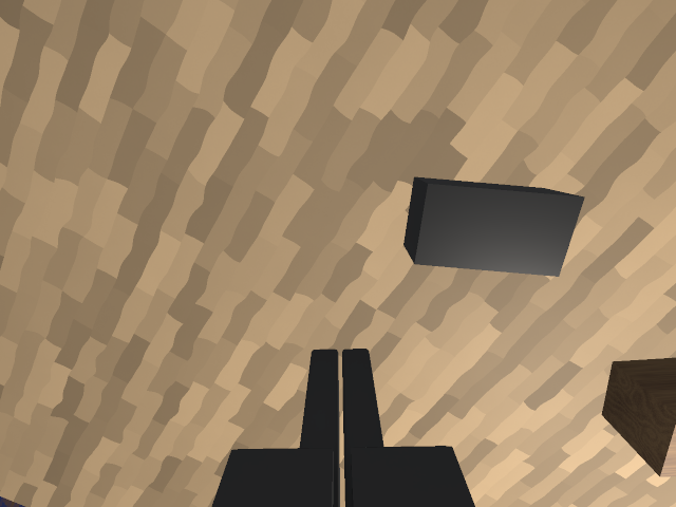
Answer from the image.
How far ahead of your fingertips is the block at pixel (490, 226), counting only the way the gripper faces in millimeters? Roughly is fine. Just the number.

56

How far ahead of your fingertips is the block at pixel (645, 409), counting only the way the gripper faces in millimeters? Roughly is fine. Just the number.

58

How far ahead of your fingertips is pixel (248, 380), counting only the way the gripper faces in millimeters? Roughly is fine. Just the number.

90

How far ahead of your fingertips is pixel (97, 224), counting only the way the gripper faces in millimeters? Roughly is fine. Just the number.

92

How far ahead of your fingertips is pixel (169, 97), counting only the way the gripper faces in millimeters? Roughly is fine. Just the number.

90

